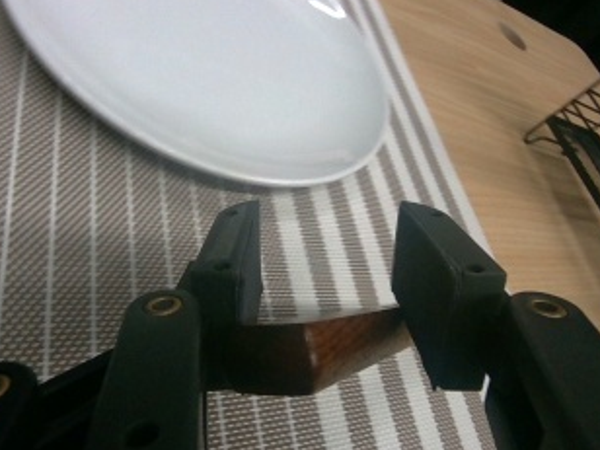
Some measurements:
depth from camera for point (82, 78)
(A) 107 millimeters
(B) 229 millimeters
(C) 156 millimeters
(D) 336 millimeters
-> C
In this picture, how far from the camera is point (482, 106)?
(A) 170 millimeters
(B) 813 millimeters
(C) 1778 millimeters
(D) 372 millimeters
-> D
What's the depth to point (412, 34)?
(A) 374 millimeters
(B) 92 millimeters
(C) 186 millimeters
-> A
